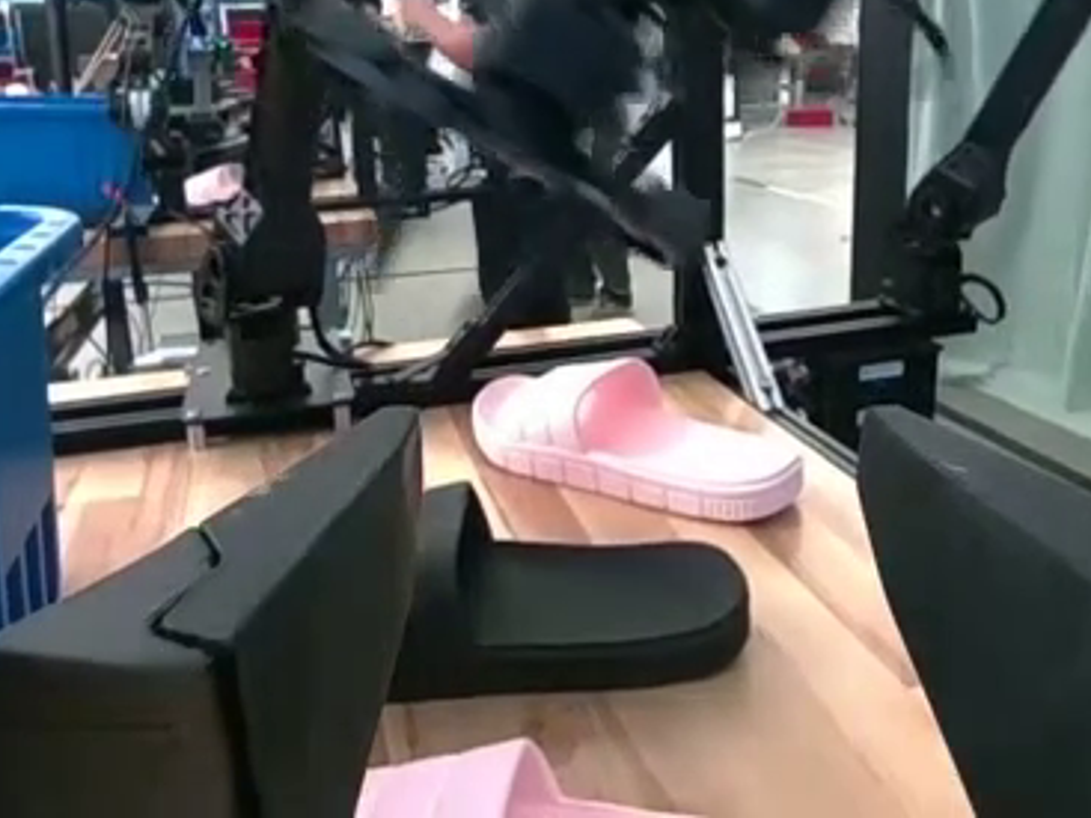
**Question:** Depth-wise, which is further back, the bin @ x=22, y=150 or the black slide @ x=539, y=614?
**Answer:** the bin

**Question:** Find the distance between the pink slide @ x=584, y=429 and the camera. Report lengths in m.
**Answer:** 0.592 metres

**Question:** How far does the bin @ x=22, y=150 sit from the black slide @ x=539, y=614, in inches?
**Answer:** 58.6 inches

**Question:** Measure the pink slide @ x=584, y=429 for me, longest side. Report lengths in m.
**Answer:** 0.220 metres

